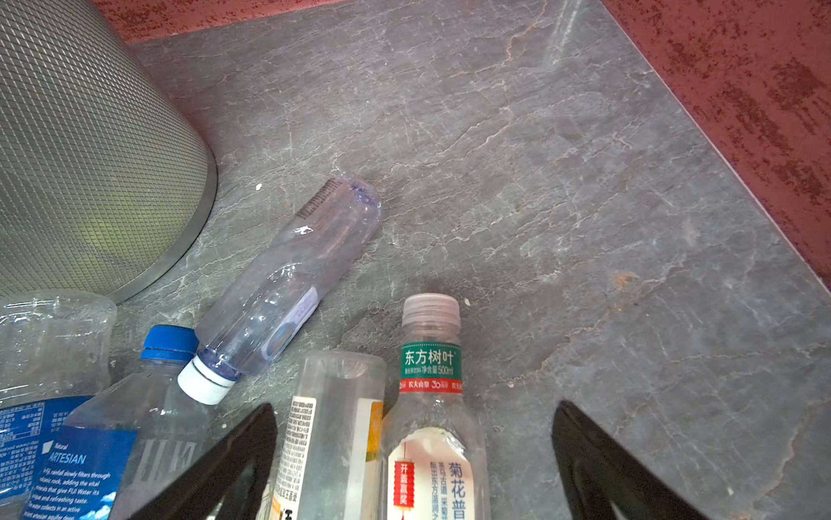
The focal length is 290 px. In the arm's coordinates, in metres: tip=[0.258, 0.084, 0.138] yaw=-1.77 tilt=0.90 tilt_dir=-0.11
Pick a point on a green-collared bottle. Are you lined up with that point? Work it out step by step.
Green-collared bottle: at (434, 484)
Going straight down, the gripper lands at: (422, 409)
Offset right in the picture ≈ 0.006 m
Offset up in the picture ≈ -0.030 m
Picture right, in the arm's axes = (cos(yaw), sin(yaw)) = (cos(-1.77), sin(-1.77)) = (-0.198, -0.980)
Picture up, in the arm's axes = (-sin(yaw), cos(yaw)) = (0.980, -0.198)
Move = offset right × picture right + offset up × picture up = 0.006 × (-0.198, -0.980) + (-0.030) × (0.980, -0.198) = (-0.031, 0.000) m
Target = tip + move = (0.258, 0.084) + (-0.031, 0.000) = (0.227, 0.084) m
Length of the move = √((-0.031)² + 0.000²) = 0.031 m
Lined up (within 0.02 m)? 0.031 ≥ 0.02, so no
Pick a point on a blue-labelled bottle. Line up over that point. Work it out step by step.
Blue-labelled bottle: at (246, 331)
Going straight down, the gripper lands at: (422, 409)
Offset right in the picture ≈ -0.116 m
Offset up in the picture ≈ 0.044 m
Picture right, in the arm's axes = (cos(yaw), sin(yaw)) = (cos(-1.77), sin(-1.77)) = (-0.198, -0.980)
Picture up, in the arm's axes = (-sin(yaw), cos(yaw)) = (0.980, -0.198)
Move = offset right × picture right + offset up × picture up = -0.116 × (-0.198, -0.980) + 0.044 × (0.980, -0.198) = (0.066, 0.105) m
Target = tip + move = (0.258, 0.084) + (0.066, 0.105) = (0.324, 0.189) m
Length of the move = √(0.066² + 0.105²) = 0.124 m
Lined up before moving (within 0.02 m)? 0.124 ≥ 0.02, so no
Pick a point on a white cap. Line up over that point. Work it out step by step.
White cap: at (203, 385)
Going straight down, the gripper lands at: (422, 409)
Offset right in the picture ≈ -0.148 m
Offset up in the picture ≈ 0.013 m
Picture right, in the arm's axes = (cos(yaw), sin(yaw)) = (cos(-1.77), sin(-1.77)) = (-0.198, -0.980)
Picture up, in the arm's axes = (-sin(yaw), cos(yaw)) = (0.980, -0.198)
Move = offset right × picture right + offset up × picture up = -0.148 × (-0.198, -0.980) + 0.013 × (0.980, -0.198) = (0.042, 0.142) m
Target = tip + move = (0.258, 0.084) + (0.042, 0.142) = (0.300, 0.226) m
Length of the move = √(0.042² + 0.142²) = 0.148 m
Lined up before moving (within 0.02 m)? 0.148 ≥ 0.02, so no
